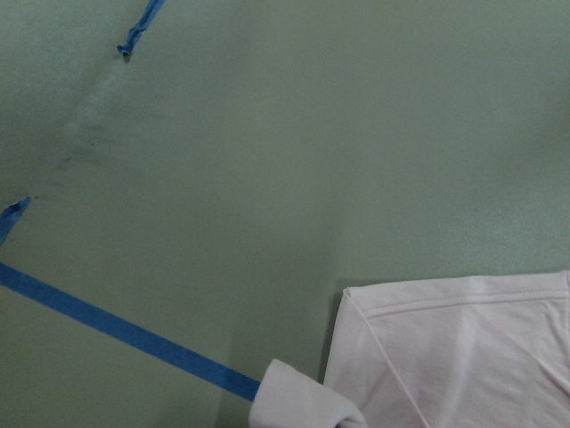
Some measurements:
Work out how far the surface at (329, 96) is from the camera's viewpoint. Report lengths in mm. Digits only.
269
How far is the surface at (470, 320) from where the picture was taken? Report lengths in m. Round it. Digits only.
0.23
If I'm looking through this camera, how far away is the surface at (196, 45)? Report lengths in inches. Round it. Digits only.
11
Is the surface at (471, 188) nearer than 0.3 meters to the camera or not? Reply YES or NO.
YES.
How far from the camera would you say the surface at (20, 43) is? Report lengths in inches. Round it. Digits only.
11
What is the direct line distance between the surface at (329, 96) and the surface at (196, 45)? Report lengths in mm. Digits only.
95
